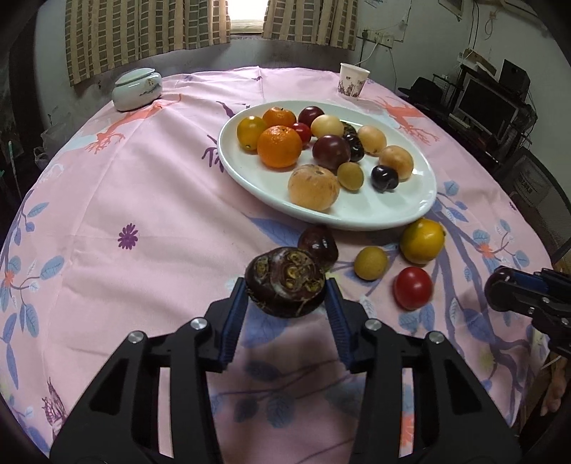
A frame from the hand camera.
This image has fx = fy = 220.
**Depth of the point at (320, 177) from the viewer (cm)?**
17 cm

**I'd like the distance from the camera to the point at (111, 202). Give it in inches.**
7 in

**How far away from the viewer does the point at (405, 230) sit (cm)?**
17 cm

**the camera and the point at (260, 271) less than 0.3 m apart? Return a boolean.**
true

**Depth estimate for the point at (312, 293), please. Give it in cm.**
11 cm

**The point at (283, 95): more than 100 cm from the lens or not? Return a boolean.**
false

